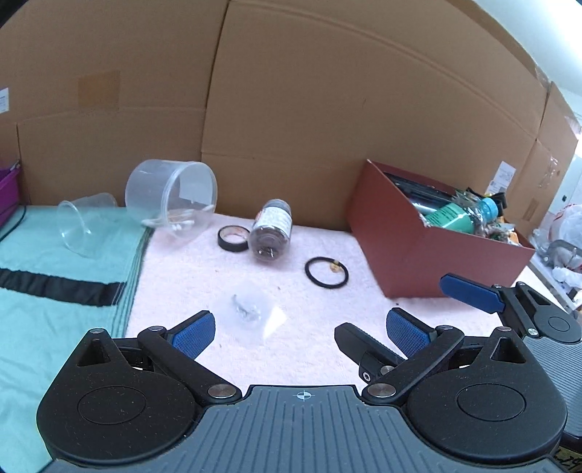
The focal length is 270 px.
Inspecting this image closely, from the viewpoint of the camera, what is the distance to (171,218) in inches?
11.32

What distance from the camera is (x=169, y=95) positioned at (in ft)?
0.903

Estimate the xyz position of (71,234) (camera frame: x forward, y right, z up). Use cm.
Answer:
(25.7, -29.7, 1.8)

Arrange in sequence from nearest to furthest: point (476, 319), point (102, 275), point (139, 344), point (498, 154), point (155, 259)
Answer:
point (139, 344)
point (102, 275)
point (155, 259)
point (476, 319)
point (498, 154)

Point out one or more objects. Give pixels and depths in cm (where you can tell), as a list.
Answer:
- red box (437, 262): 28.1 cm
- hair tie (326, 273)
- small clear bag (255, 309)

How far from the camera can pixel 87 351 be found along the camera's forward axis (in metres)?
0.069

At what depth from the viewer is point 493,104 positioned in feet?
1.142

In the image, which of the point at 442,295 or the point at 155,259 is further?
the point at 442,295

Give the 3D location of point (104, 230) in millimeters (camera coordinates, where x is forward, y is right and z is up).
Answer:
(285, -254, 22)

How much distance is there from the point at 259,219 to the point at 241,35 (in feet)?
0.756

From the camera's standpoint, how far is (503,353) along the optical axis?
0.250 feet

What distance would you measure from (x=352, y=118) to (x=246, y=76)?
0.502 ft

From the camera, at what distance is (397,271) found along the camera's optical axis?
0.292m

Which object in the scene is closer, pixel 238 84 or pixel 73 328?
pixel 73 328

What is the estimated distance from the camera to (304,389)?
6.3 centimetres

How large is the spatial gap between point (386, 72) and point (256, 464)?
0.405 meters

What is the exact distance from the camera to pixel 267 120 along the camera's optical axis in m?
0.325

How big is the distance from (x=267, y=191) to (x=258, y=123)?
0.102 m
